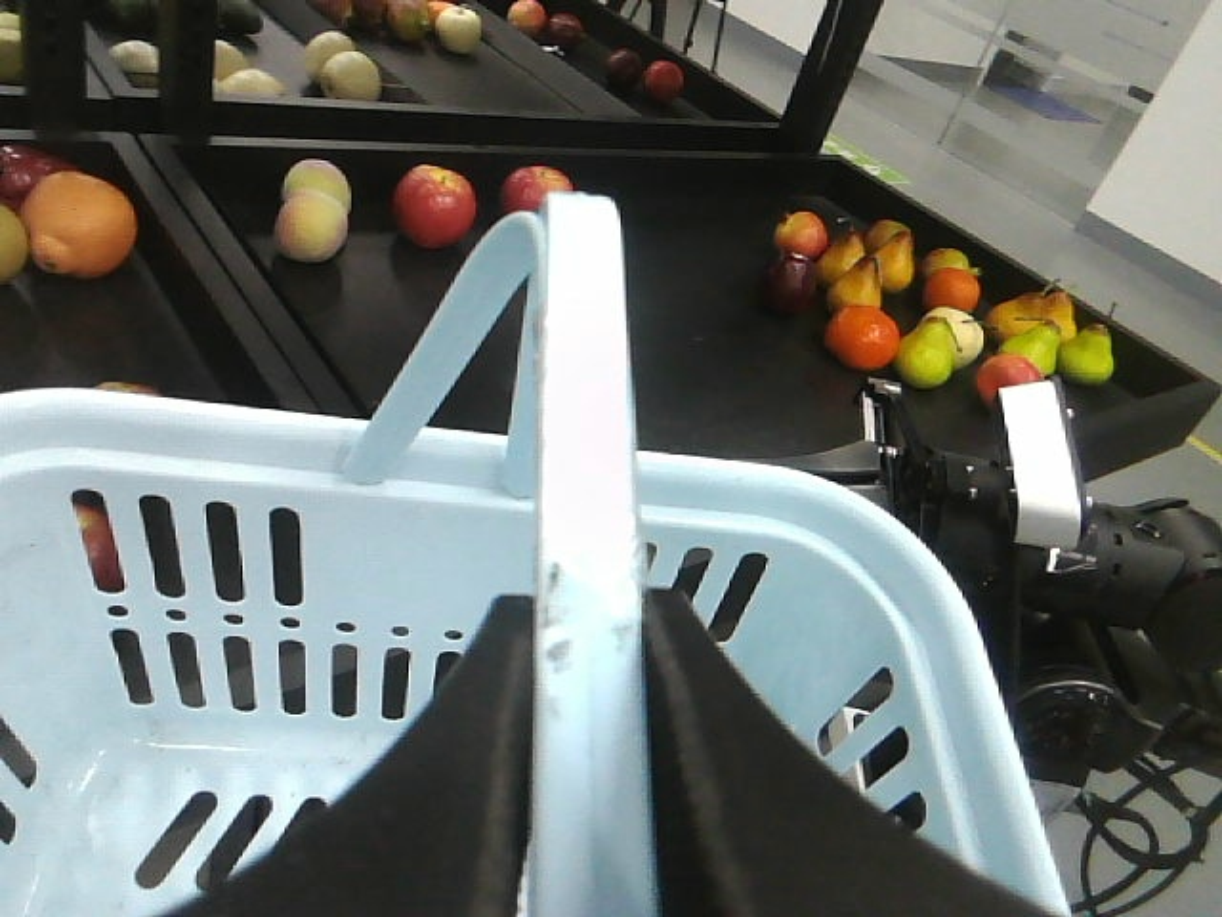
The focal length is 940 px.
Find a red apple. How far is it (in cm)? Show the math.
Pixel: (434, 199)
Edge pixels: (396, 187), (471, 225)
Size in the image = √((471 − 396)² + (225 − 187)²) = 84 px
Real size ≈ 9.3 cm
Depth = focal length × real size / size in the image = 940 × 9.3 / 84 = 104.1 cm
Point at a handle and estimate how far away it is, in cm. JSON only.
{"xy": [592, 812], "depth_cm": 9.9}
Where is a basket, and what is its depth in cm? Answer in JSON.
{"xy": [316, 564], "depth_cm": 26.7}
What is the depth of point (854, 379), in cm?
114.8
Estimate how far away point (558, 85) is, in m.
1.73
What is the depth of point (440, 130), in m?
1.29
